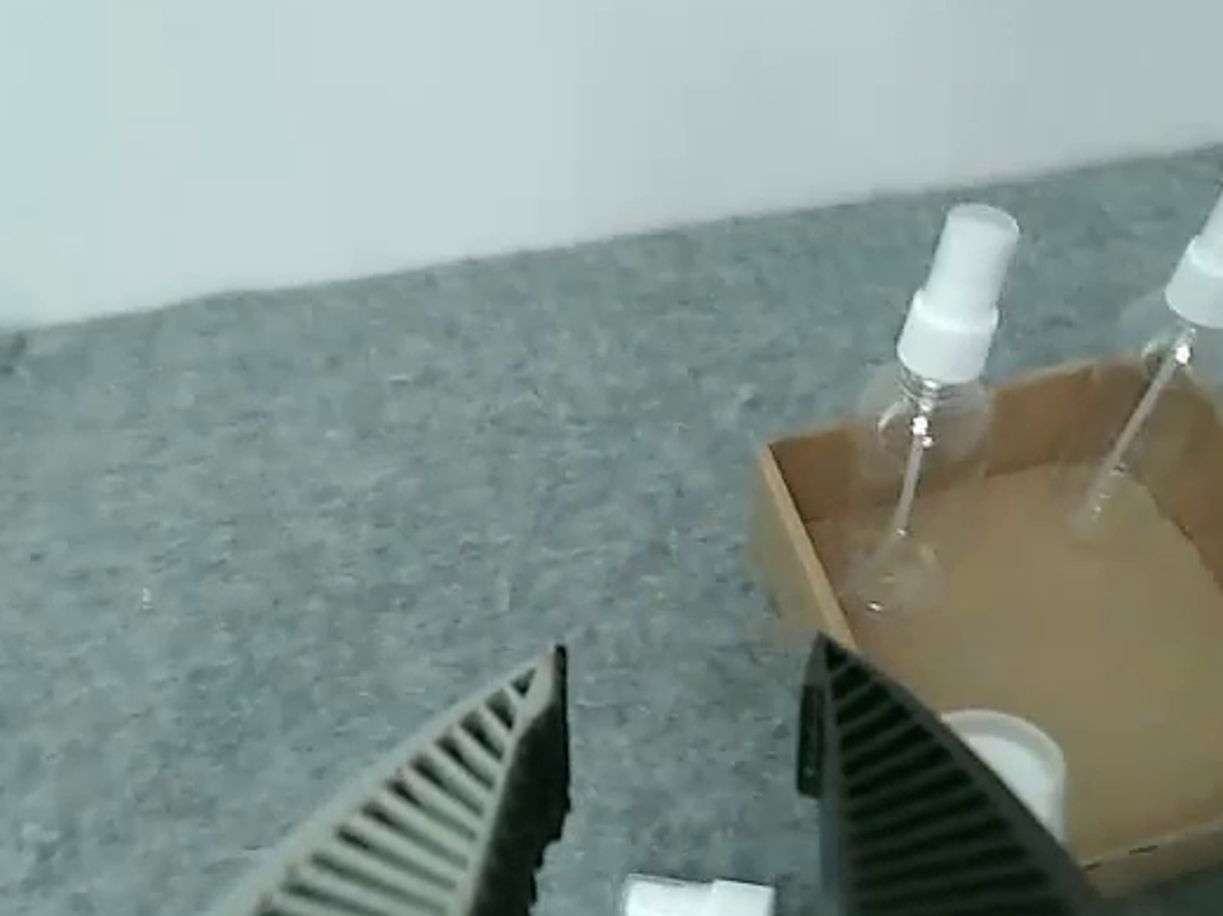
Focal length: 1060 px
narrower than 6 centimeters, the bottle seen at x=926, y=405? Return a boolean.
True
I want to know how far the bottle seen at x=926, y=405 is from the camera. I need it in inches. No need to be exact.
Approx. 11 inches
